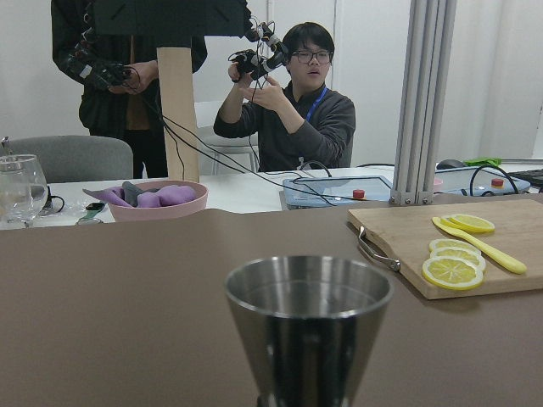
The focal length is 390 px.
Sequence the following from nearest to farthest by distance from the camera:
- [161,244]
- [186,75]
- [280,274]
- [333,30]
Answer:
[280,274]
[161,244]
[186,75]
[333,30]

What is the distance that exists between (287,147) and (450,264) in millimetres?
1127

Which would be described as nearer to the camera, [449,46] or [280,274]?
[280,274]

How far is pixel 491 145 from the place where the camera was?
8.064 ft

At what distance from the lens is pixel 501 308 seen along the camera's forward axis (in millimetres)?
391

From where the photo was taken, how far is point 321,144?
1.391 metres

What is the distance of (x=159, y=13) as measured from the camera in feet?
3.468

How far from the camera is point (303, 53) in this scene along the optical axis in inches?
57.55

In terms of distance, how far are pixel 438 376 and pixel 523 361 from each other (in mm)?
78

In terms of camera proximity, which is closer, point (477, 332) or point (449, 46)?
point (477, 332)

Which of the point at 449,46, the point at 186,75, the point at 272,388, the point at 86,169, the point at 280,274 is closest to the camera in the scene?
the point at 272,388

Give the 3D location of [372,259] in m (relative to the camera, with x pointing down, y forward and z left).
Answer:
(0.067, 0.494, -0.125)

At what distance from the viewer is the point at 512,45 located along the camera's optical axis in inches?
89.25

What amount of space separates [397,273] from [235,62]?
3.258ft

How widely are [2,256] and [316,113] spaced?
1220 millimetres

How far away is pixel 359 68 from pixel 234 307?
265.8cm

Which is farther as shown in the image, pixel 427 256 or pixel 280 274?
pixel 427 256

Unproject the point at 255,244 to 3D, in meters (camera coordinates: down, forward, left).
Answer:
(0.053, 0.540, 0.022)

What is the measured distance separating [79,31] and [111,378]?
57.41 inches

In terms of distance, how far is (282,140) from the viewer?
4.946 feet

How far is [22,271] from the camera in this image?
1.528 ft

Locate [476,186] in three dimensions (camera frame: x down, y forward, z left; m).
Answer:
(-0.053, 1.070, -0.555)

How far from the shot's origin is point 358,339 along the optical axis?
10.3cm
